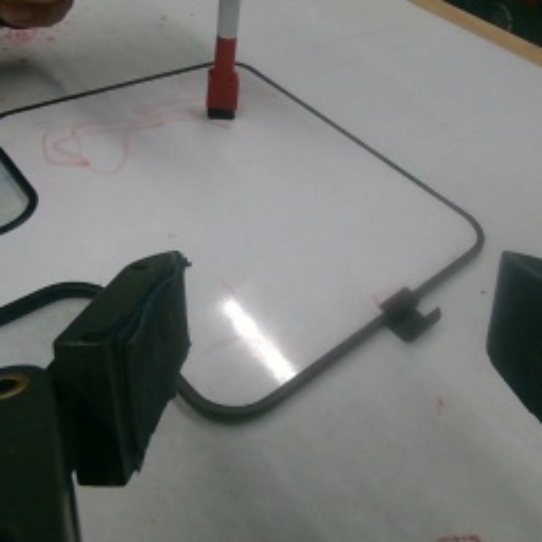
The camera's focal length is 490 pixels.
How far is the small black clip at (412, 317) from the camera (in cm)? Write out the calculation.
Physical span ≈ 1.9 cm
Edge pixels: (390, 295), (425, 330)
Apparent span = √((425 − 390)² + (330 − 295)²) = 49 px
Distance = focal length × physical span ÷ apparent span = 490 × 1.9 ÷ 49 = 19.0 cm
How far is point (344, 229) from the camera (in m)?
0.220
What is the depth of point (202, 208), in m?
0.216
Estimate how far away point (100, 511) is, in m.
0.133
